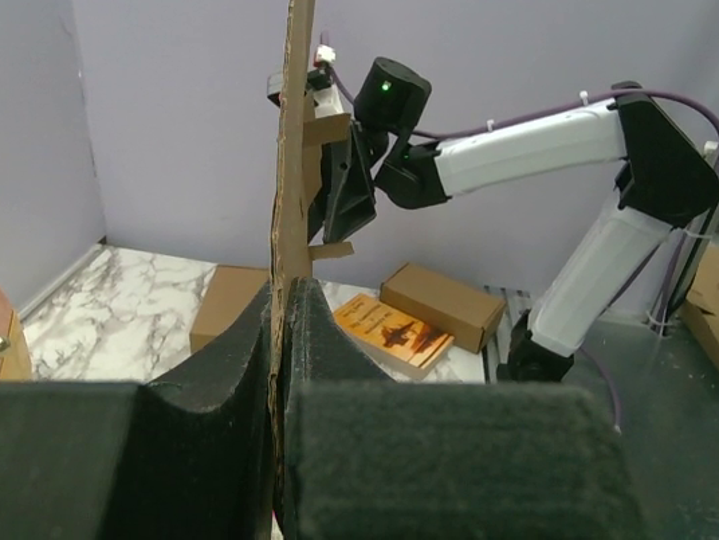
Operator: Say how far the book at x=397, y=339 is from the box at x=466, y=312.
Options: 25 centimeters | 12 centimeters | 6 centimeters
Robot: 12 centimeters
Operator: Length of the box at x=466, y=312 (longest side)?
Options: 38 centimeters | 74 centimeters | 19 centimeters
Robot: 19 centimeters
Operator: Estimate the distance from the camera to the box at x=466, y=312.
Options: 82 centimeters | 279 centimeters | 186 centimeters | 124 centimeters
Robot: 82 centimeters
